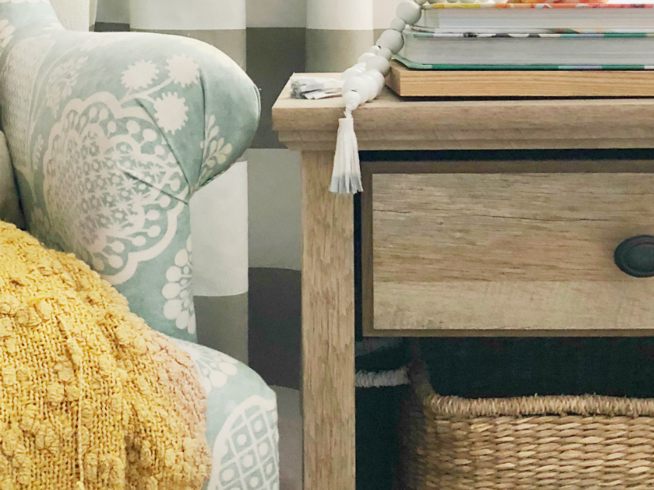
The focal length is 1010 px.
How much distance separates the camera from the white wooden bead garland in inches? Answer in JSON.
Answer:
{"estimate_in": 31.0}
